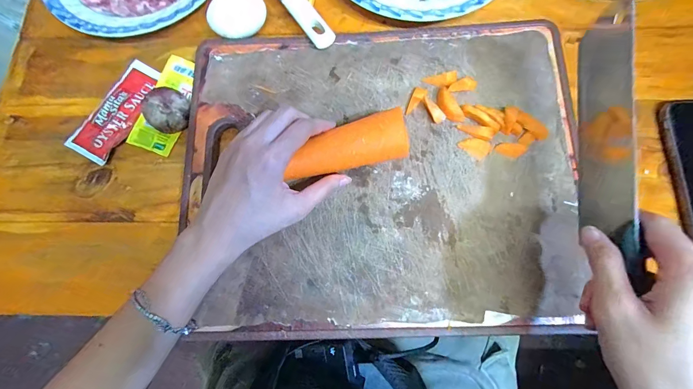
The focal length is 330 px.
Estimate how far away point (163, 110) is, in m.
0.302
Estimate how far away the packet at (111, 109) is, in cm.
33.8
